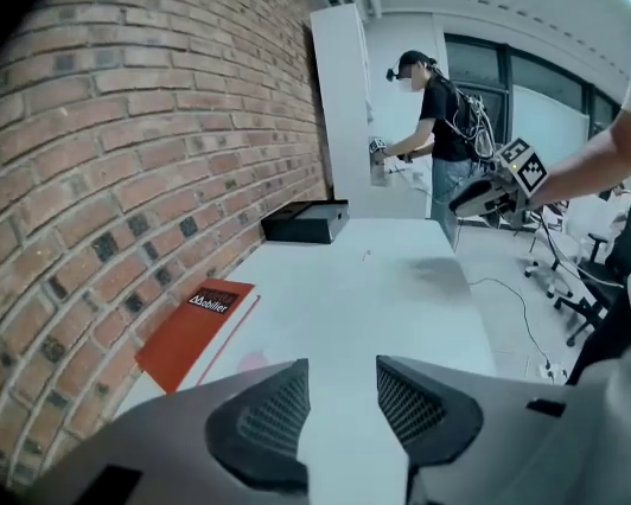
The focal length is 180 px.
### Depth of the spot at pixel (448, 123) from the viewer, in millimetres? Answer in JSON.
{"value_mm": 657}

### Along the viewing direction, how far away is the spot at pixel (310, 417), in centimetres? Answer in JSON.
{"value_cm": 17.2}

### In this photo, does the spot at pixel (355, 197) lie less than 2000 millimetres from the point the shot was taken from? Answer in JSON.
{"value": true}

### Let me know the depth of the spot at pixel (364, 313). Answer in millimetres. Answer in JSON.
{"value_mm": 298}

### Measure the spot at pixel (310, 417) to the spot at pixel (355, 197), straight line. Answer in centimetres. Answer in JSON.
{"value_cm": 115.7}

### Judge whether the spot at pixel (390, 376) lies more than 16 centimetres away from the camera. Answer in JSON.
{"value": false}

